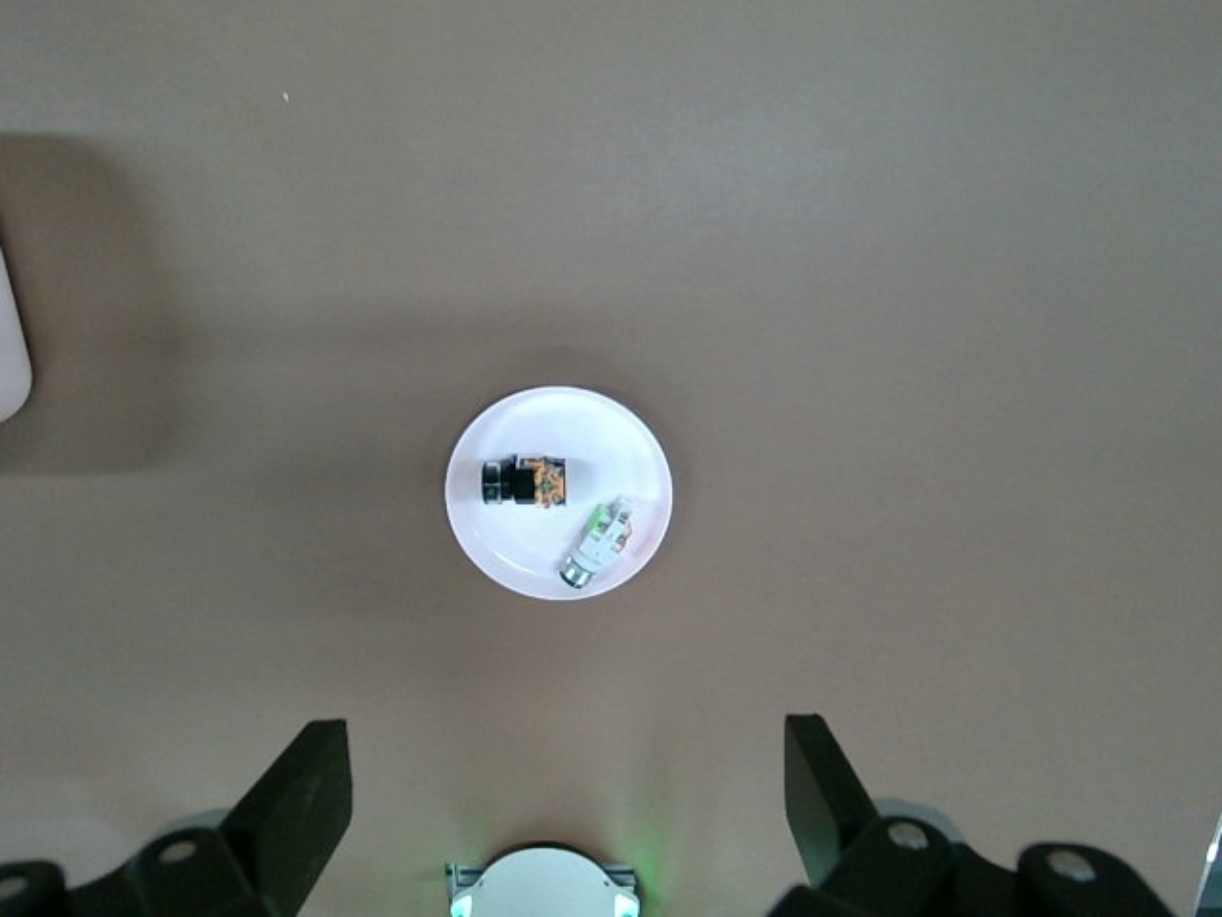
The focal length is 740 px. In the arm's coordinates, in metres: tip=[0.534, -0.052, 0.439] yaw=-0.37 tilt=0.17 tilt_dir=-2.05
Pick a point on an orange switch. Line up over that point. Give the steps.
Orange switch: at (522, 482)
Going straight down, the gripper lands at: (605, 377)
Gap right in the picture ≈ -0.067 m
Gap up in the picture ≈ -0.078 m
Picture right, in the arm's axes = (cos(yaw), sin(yaw)) = (cos(-0.37), sin(-0.37)) = (0.932, -0.362)
Picture up, in the arm's axes = (-sin(yaw), cos(yaw)) = (0.362, 0.932)
Move = gap right · picture right + gap up · picture up = -0.067 · (0.932, -0.362) + (-0.078) · (0.362, 0.932) = (-0.091, -0.048) m
Target = tip + move = (0.534, -0.052) + (-0.091, -0.048) = (0.443, -0.100) m
Length of the move = √((-0.091)² + (-0.048)²) = 0.103 m
Lined up to begin with (within 0.02 m)? 0.103 ≥ 0.02, so no
